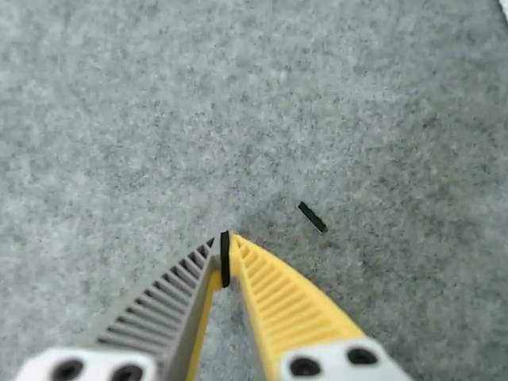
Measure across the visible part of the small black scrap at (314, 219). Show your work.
True size ≈ 1.4 cm
Endpoints: (300, 203), (326, 231)
Apparent size = √((326 − 300)² + (231 − 203)²) = 38 px
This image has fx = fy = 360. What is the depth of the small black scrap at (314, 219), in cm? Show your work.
Distance = focal length × true size ÷ apparent size = 360 × 1.4 ÷ 38 = 13.3 cm
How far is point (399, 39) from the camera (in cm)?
13.6
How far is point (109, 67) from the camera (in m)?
0.142
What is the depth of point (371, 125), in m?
0.134
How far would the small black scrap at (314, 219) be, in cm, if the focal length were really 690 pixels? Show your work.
Distance = focal length × true size ÷ apparent size = 690 × 1.4 ÷ 38 = 25.4 cm
